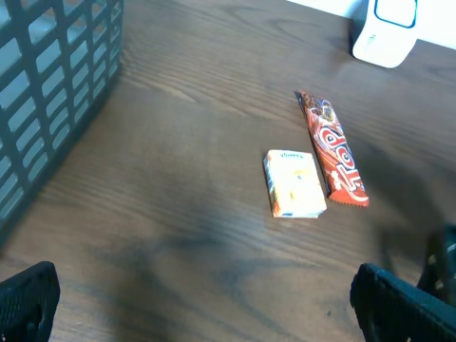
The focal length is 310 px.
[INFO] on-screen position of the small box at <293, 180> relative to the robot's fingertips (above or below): above
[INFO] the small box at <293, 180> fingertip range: 26.0 cm
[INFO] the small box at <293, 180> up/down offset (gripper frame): down 8.4 cm
